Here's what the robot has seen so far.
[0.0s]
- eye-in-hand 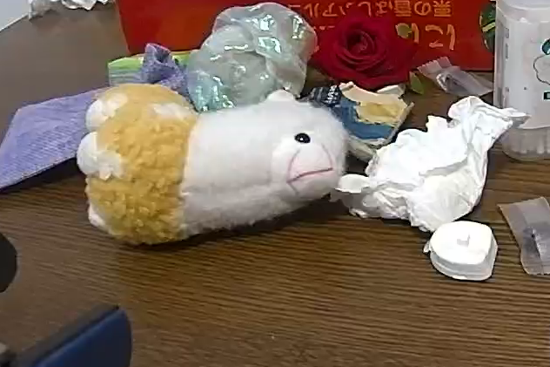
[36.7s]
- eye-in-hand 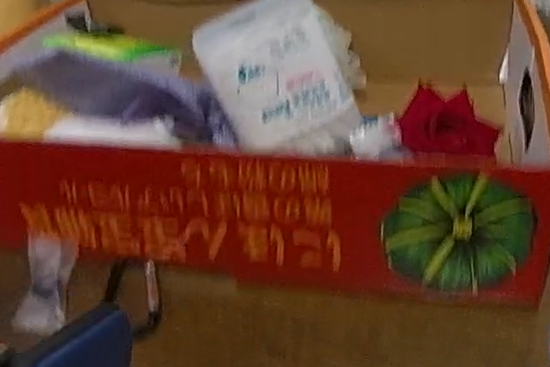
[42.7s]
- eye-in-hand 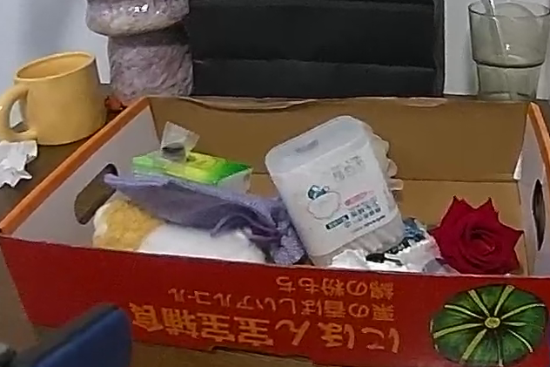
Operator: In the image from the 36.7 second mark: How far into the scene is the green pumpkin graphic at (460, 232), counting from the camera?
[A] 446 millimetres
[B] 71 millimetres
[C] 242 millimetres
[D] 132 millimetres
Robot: C
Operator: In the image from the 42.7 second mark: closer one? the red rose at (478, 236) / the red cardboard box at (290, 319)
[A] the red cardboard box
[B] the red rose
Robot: A
